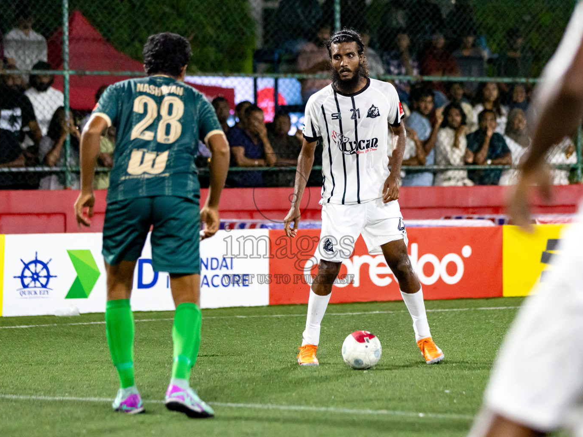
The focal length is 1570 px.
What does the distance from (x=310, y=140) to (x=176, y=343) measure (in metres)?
3.71

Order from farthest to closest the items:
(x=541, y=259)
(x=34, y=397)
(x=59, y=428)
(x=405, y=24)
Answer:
1. (x=405, y=24)
2. (x=541, y=259)
3. (x=34, y=397)
4. (x=59, y=428)

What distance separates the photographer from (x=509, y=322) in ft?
47.9

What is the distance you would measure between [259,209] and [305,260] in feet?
9.52

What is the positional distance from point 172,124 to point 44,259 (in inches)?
343

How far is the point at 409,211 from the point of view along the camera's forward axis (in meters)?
21.6

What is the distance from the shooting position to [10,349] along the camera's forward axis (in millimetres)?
12590

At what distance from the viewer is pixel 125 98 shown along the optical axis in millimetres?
7795

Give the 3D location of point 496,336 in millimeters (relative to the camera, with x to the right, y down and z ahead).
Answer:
(1699, 977, 12956)

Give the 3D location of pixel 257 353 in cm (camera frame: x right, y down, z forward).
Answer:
(-25, 102, 1182)

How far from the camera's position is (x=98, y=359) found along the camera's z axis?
11.5 metres

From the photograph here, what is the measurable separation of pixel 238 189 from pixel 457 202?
11.2 ft

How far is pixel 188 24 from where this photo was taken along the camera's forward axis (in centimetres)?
3114

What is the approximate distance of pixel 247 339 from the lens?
13.3 meters

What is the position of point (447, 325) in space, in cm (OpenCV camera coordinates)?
(144, 98, 1439)

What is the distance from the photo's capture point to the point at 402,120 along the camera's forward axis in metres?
11.2

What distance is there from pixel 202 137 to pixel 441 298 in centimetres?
1056

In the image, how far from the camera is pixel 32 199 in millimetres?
19322

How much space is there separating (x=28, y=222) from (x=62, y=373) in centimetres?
920

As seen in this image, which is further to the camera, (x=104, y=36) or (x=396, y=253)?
(x=104, y=36)

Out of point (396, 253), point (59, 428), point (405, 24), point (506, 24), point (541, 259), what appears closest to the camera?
point (59, 428)

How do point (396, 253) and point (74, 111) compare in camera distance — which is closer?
point (396, 253)

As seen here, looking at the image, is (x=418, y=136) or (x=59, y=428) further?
(x=418, y=136)
